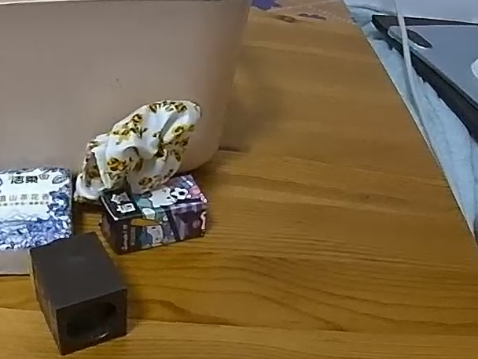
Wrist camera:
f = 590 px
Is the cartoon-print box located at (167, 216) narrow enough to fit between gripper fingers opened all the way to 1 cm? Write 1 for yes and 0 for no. 0
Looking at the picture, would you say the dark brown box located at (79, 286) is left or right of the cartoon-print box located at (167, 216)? left
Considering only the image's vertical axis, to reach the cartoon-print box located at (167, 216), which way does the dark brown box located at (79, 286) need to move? up
